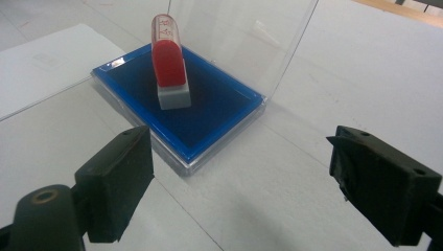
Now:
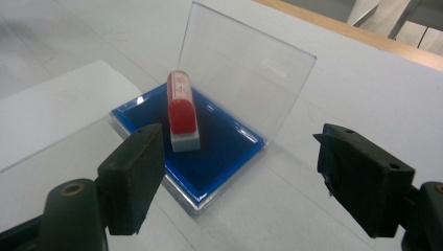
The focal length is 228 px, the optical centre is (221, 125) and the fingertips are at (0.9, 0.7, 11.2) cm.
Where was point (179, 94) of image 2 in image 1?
[164, 36]
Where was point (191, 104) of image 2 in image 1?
[180, 51]
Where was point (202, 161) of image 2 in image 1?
[193, 119]
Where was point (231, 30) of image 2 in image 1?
out of view
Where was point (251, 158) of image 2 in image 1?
[247, 116]
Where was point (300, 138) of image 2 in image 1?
[300, 97]
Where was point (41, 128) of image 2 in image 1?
[15, 91]
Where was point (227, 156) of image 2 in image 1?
[220, 113]
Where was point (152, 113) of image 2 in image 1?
[137, 72]
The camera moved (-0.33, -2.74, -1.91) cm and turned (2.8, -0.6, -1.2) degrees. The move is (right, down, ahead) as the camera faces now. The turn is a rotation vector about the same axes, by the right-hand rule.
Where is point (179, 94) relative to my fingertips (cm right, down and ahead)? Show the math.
In image 1: (164, 36)
Lens distortion: small
Corrected for the turn = (164, 36) rotated by (-2.8, 0.6, 1.2) degrees = (169, 48)
Parallax in y = 48 - 94 = -46 px
Pixels from centre = 48 - 125 = -77 px
Depth = (focal length × move down - pixels from centre × move ahead) / parallax = (228 × (-2.74) - (-77) × (-1.91)) / (-46) = (-624.72 - 147.07) / (-46) = -771.79 / (-46) = 16.8 cm
Right of the camera = (x - centre x) × depth / focal length = (179 - 221) × 16.8 / 228 = -3.1 cm
Down from the camera = (y - centre y) × depth / focal length = (94 - 125) × 16.8 / 228 = -2.3 cm
From the fingertips = (right, down, depth) - fingertips = (-3.1, -2.3, 16.8) - (0.9, 0.7, 11.2) = (-4.0, -3.0, 5.6) cm
Would the fingertips close on that exact spot? no
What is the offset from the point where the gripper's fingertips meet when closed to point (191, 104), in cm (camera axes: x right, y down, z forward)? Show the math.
In image 1: (180, 51)
Lens distortion: small
Corrected for the turn = (180, 51) rotated by (-2.8, 0.6, 1.2) degrees = (184, 62)
Parallax in y = 62 - 104 = -42 px
Pixels from centre = 62 - 125 = -63 px
Depth = (focal length × move down - pixels from centre × move ahead) / parallax = (228 × (-2.74) - (-63) × (-1.91)) / (-42) = (-624.72 - 120.33) / (-42) = -745.05 / (-42) = 17.7 cm
Right of the camera = (x - centre x) × depth / focal length = (191 - 221) × 17.7 / 228 = -2.3 cm
Down from the camera = (y - centre y) × depth / focal length = (104 - 125) × 17.7 / 228 = -1.6 cm
From the fingertips = (right, down, depth) - fingertips = (-2.3, -1.6, 17.7) - (0.9, 0.7, 11.2) = (-3.2, -2.3, 6.5) cm
Would the fingertips close on that exact spot? no
